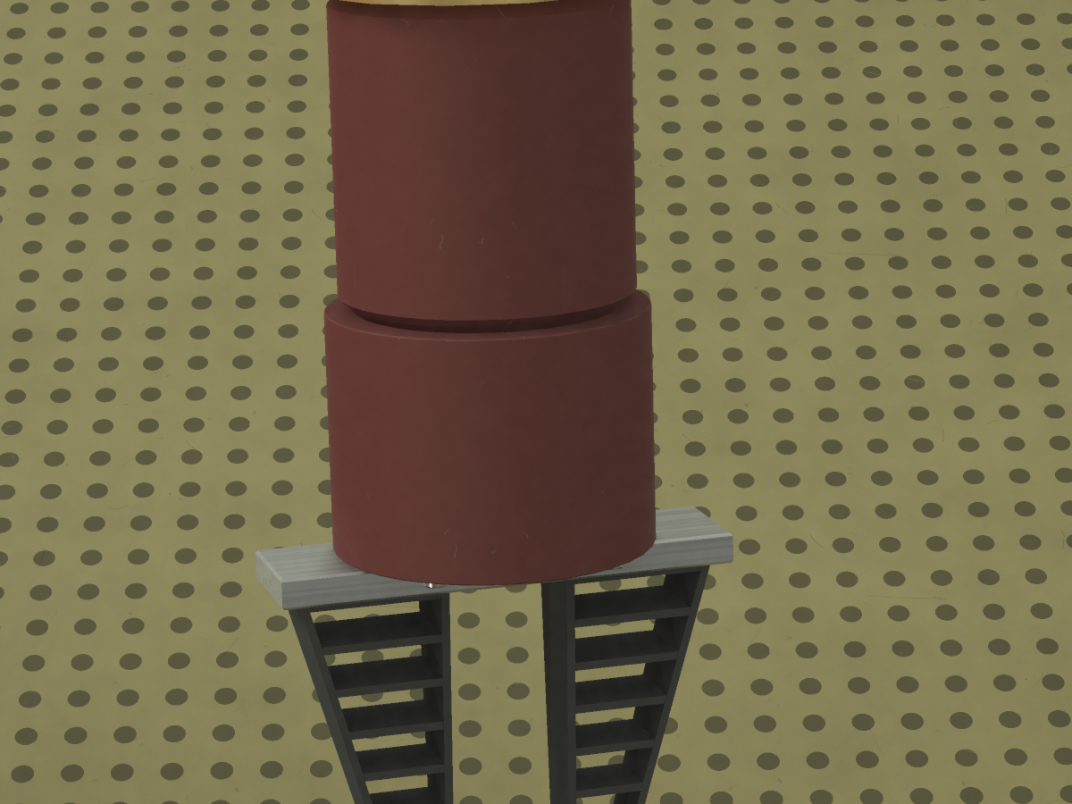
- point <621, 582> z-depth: 2.34 m.
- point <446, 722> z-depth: 0.71 m.
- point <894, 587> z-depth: 2.33 m.
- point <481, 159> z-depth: 0.67 m.
